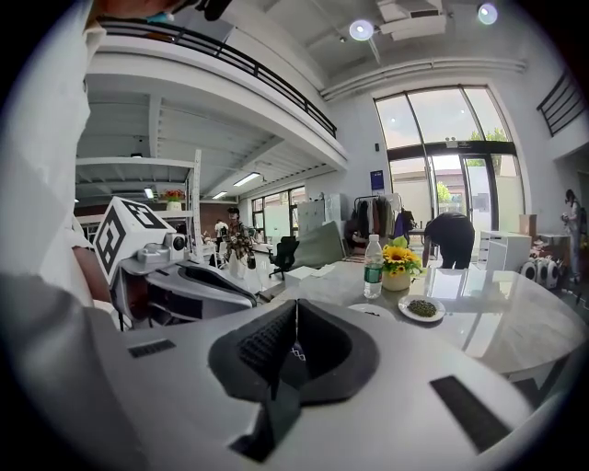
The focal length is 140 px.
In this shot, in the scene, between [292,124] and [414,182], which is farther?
[414,182]

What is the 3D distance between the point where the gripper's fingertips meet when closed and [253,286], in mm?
3016

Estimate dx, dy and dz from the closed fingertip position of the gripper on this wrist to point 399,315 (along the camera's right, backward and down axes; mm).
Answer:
(319, -210, 203)

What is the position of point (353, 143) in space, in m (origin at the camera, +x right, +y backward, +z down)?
(1.564, -3.188, -2.336)

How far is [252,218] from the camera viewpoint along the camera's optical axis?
5.98 metres

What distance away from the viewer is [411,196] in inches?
105.98

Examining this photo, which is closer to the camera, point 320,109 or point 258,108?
point 258,108

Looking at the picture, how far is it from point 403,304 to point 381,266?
0.15m

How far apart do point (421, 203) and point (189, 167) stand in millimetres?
4188

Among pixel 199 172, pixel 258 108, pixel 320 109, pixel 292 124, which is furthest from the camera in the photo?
pixel 320 109

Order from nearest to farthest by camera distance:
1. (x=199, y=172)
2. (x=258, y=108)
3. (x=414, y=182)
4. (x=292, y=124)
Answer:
(x=199, y=172)
(x=258, y=108)
(x=292, y=124)
(x=414, y=182)

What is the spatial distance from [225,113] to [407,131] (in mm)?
4025

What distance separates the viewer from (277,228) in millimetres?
5496

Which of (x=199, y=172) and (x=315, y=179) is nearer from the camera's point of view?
(x=199, y=172)

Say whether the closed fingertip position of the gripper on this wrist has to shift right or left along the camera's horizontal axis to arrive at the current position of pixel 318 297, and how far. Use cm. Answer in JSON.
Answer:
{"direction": "right", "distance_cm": 9.7}

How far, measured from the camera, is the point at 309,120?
6.530 feet

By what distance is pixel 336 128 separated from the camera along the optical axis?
3.44 meters

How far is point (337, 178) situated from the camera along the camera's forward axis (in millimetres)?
3609

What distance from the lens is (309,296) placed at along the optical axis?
1.661 feet

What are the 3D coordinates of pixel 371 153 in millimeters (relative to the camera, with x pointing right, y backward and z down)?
(1896, -2947, -1929)

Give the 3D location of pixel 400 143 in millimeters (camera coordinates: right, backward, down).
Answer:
(2645, -2633, -2193)

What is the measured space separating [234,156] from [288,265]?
2.85m

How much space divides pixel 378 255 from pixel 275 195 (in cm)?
543.4

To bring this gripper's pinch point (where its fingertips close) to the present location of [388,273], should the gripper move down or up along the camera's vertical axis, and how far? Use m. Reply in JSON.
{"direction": "down", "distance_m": 0.115}

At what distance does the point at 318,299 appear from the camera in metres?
0.48

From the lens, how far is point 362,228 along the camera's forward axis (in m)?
2.89

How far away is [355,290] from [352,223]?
2.81 m
